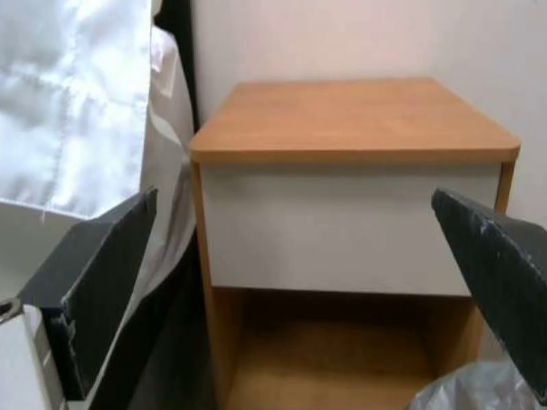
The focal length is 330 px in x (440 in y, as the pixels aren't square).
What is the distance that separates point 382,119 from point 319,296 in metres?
0.415

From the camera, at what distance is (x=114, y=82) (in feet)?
0.510

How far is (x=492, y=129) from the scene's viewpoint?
1.333 feet

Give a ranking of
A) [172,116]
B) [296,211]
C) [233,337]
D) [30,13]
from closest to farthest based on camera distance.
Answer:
1. [30,13]
2. [296,211]
3. [172,116]
4. [233,337]

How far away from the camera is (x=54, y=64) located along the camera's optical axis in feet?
0.493

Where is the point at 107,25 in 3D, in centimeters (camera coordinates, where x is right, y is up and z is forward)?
(-7.9, 6.4, 15.3)

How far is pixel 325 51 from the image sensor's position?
68.2cm

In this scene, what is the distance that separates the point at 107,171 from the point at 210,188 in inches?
11.00

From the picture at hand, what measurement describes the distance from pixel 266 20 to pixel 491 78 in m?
0.461

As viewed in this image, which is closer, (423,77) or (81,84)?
(81,84)

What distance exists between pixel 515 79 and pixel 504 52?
0.158ft

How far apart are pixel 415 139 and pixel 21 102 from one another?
370 millimetres

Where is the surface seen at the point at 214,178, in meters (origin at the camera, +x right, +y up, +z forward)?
(-0.076, 0.026, 0.428)

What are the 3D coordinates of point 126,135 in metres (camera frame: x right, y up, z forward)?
(-0.071, 0.025, 0.156)

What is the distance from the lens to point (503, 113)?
0.683 metres

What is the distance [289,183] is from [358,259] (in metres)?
0.121

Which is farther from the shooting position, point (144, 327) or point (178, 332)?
point (178, 332)

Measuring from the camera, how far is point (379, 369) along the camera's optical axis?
642 mm

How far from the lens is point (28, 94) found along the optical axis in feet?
0.488

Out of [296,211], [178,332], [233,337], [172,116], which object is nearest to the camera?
[296,211]

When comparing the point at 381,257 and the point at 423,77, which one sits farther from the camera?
the point at 423,77

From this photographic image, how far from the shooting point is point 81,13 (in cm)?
15.0

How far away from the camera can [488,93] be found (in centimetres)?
67.5
